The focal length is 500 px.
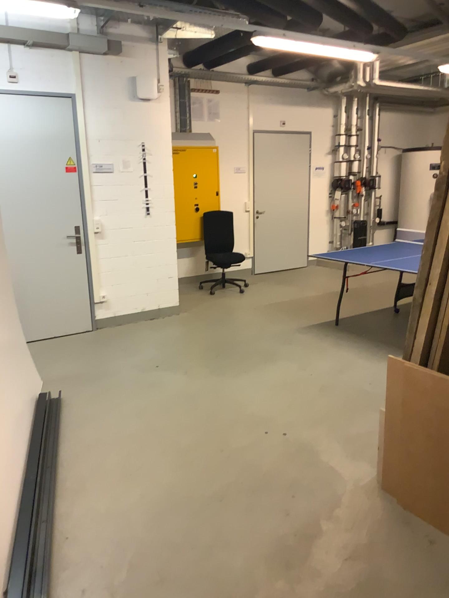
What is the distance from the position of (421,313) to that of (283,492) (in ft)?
3.62

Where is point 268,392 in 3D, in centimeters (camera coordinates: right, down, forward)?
(33, 73, 361)

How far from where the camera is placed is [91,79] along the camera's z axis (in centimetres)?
484

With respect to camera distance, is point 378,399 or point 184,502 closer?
point 184,502

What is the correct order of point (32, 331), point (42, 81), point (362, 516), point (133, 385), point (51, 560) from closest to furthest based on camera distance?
point (51, 560) < point (362, 516) < point (133, 385) < point (42, 81) < point (32, 331)

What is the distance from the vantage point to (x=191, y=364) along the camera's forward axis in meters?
4.22

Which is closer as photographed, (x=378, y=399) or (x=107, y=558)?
(x=107, y=558)

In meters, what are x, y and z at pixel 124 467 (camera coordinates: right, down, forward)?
(-0.54, 0.96, 2.71)

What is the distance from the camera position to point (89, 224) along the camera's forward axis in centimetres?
494

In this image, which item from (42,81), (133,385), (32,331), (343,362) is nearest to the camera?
(133,385)

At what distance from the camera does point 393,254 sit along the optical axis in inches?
191

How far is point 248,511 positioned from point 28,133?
3.85 m

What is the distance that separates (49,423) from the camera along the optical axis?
317 cm

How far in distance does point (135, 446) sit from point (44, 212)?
274cm

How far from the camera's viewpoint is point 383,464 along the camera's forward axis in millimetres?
2408

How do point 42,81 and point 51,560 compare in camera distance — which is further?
point 42,81

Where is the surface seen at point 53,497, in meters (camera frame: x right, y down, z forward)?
(-0.84, 1.01, 2.45)

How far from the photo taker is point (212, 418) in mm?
3250

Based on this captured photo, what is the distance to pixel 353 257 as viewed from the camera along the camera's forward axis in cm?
489

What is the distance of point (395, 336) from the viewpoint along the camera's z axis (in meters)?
4.72

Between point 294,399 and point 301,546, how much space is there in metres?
1.43

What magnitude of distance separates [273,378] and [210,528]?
174 centimetres

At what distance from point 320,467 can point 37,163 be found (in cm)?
369
